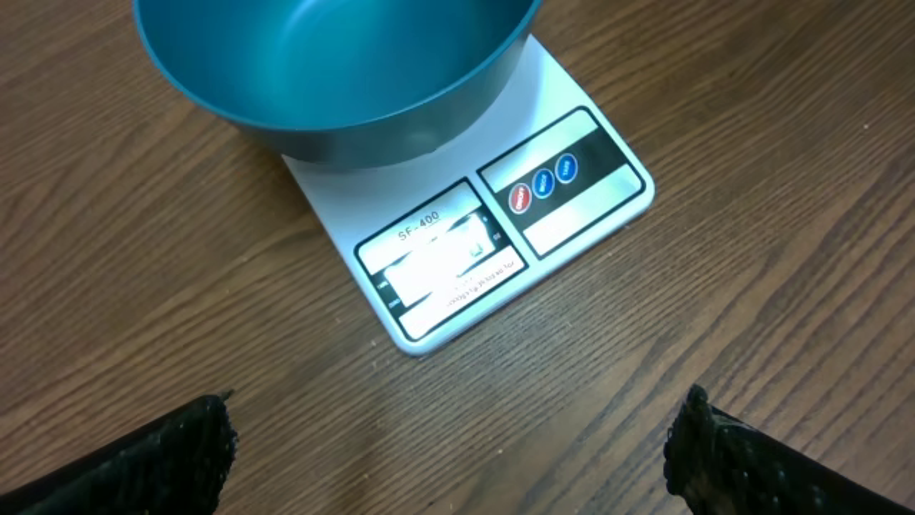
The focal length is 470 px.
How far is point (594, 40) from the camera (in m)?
0.28
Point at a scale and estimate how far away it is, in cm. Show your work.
Position in the image: (455, 223)
Opposite edges: (346, 262), (596, 106)
Span in pixels = sqrt((596 - 346)^2 + (262 - 106)^2) = 295 px
True span: about 15.2 cm
Depth = focal length * true span / span in pixels = 470 * 15.2 / 295 = 24.2 cm
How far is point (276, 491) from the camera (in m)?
0.22
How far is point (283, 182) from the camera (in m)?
0.27
